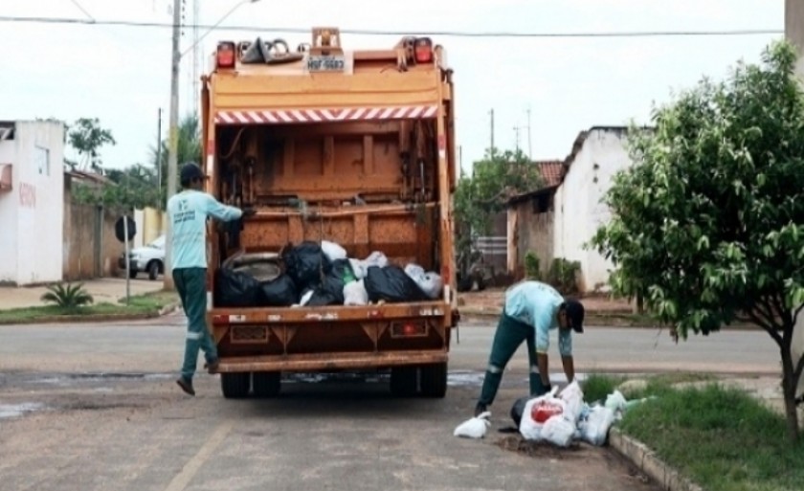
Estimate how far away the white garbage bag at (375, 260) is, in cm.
1216.0
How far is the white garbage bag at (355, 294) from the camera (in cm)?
1139.1
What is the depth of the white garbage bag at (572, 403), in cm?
1005.5
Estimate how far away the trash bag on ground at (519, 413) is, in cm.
1050.8
